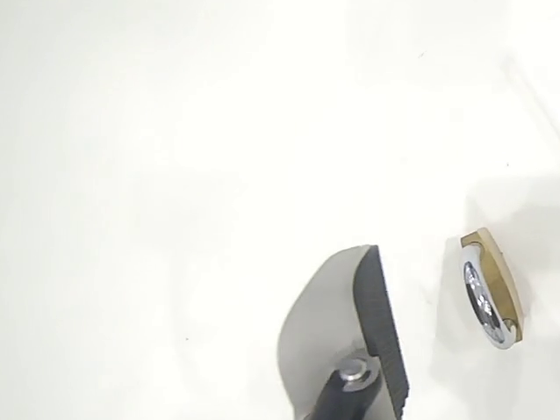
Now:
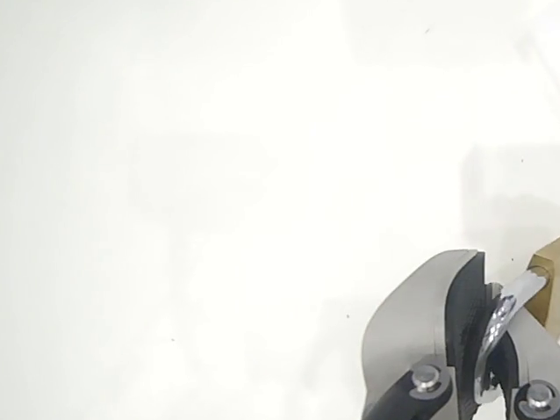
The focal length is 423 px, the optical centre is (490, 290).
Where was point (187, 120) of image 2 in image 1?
[206, 136]
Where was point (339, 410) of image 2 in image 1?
hidden
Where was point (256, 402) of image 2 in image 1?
[265, 397]
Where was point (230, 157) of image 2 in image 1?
[245, 168]
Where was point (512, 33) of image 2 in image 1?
[496, 55]
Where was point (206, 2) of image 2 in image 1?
[225, 32]
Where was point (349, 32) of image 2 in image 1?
[353, 57]
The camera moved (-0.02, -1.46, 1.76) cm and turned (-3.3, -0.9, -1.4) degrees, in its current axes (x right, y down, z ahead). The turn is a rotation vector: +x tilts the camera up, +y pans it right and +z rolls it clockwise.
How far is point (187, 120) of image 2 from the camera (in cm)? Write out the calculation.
In image 1: (206, 136)
Lens distortion: too large to triangulate
Estimated depth ≈ 17.1 cm
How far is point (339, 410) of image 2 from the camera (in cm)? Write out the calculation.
In image 1: hidden, so can't triangulate
Estimated depth ≈ 19.5 cm
